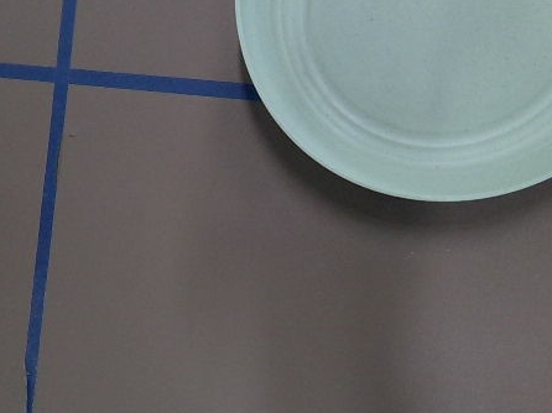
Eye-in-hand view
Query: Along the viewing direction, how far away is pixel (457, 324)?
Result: 0.341 m
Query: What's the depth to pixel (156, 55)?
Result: 0.370 m
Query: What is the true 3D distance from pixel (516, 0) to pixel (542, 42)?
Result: 0.028 m
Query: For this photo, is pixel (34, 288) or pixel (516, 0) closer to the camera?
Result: pixel (516, 0)
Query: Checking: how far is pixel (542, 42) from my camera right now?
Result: 0.326 m
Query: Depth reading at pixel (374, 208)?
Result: 0.348 m
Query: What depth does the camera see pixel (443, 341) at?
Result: 0.342 m
